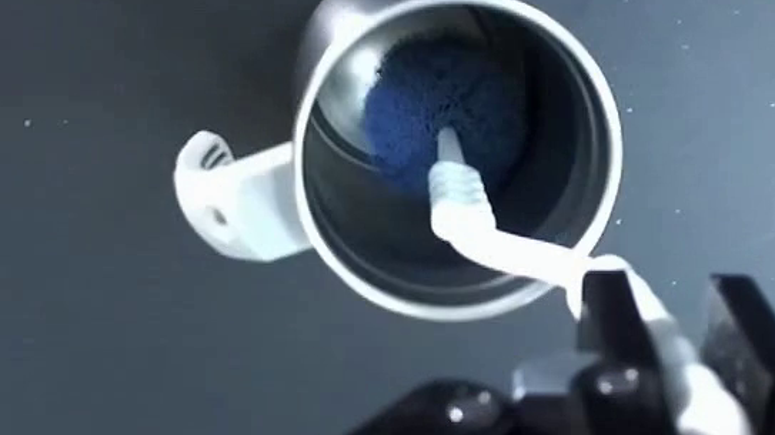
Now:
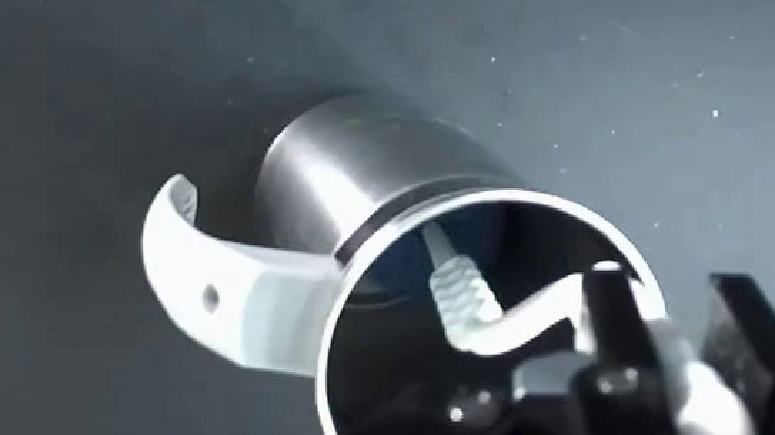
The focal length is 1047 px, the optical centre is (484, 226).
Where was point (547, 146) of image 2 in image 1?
[669, 23]
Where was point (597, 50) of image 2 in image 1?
out of view
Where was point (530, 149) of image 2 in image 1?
[652, 25]
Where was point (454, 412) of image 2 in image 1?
on the gripper
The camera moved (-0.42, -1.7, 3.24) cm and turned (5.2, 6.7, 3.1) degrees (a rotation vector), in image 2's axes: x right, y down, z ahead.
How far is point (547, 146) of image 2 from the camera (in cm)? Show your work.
Match in image 1: (669, 23)
Lens distortion: small
With the camera's turn undone = (669, 23) rotated by (-5.2, -6.7, -3.1) degrees = (535, 116)
Parallax in y = 116 - 146 = -30 px
Pixels from centre = 116 - 226 = -110 px
Depth = (focal length · move down - pixels from centre · move ahead) / parallax = (1047 · (-1.7) - (-110) · 3.24) / (-30) = (-1779.9 - (-356.4)) / (-30) = -1423.5 / (-30) = 47.5 cm
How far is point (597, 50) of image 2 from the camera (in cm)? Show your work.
Match in image 1: out of view, so can't triangulate
Depth ≈ 47.3 cm
